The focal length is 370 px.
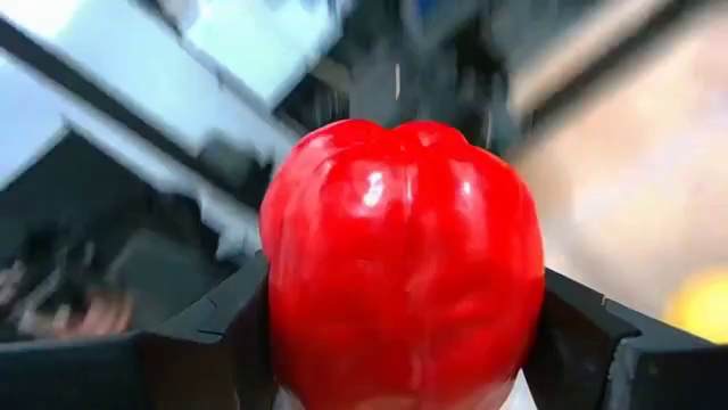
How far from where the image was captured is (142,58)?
3071 millimetres

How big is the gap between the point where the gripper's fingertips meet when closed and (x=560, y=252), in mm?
410

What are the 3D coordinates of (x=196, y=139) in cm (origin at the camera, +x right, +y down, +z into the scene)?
(-164.1, -62.2, 345.2)

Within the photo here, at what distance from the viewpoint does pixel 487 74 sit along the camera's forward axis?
34.91 inches

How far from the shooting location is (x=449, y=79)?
89.1 cm

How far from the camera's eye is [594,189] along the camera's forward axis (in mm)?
469

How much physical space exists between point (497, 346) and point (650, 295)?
1.229 ft

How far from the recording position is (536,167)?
56.6cm

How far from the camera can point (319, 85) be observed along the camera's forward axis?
3225 mm

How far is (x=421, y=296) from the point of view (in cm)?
7.1

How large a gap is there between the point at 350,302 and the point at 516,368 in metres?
0.04

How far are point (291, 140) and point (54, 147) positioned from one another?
1844 mm

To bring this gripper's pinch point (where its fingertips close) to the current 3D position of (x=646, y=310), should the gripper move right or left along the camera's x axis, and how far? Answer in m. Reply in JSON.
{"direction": "right", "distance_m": 0.252}

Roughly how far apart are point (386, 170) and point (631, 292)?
1.320ft

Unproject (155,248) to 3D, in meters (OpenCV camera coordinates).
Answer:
(-1.181, 0.234, 2.009)

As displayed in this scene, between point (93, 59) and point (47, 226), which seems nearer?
point (47, 226)

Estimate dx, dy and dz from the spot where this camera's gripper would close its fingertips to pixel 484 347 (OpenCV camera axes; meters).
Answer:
(0.012, 0.010, -0.035)

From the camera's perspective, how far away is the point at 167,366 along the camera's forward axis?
0.04 metres

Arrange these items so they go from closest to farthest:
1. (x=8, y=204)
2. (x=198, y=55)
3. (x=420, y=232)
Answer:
(x=420, y=232) < (x=8, y=204) < (x=198, y=55)

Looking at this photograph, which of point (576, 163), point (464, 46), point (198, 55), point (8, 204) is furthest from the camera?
point (198, 55)

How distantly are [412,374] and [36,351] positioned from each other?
0.194 feet

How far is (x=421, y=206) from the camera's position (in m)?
0.07

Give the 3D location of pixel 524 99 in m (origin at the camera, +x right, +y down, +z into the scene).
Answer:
(0.287, -0.199, 0.691)

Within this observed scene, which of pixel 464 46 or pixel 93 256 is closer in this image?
pixel 464 46

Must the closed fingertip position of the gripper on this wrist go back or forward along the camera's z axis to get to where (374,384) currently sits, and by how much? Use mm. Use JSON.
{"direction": "back", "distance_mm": 34}

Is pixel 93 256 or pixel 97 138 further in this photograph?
pixel 97 138
